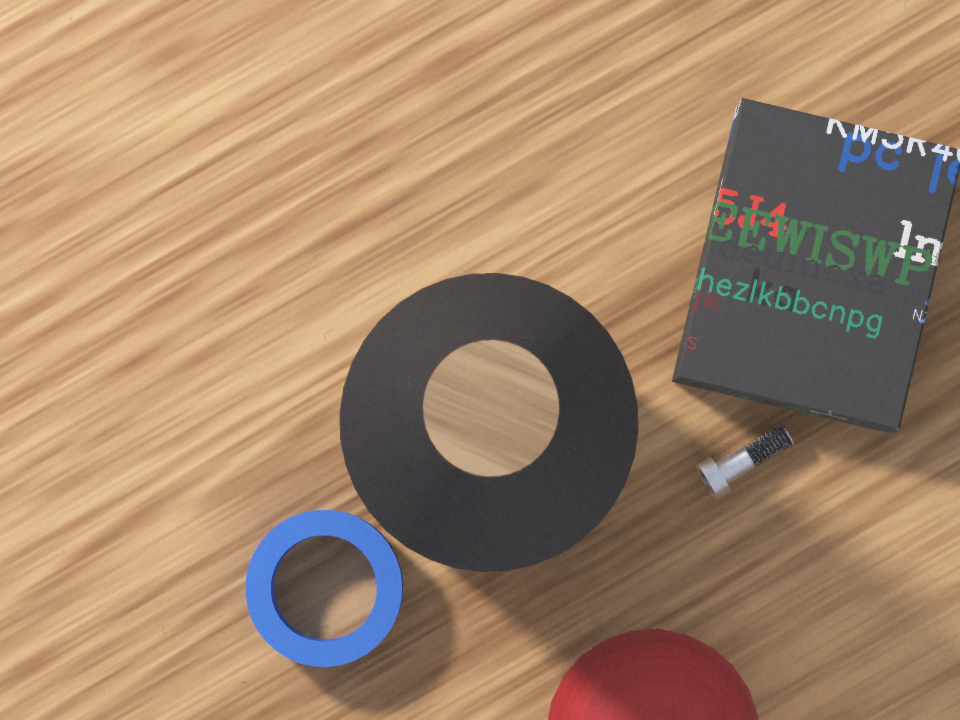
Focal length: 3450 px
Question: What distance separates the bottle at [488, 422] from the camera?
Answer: ~0.760 m

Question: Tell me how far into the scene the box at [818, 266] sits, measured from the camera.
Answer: ~1.037 m

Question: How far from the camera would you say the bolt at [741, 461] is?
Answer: ~1.051 m

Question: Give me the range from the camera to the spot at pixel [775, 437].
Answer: ~1.052 m

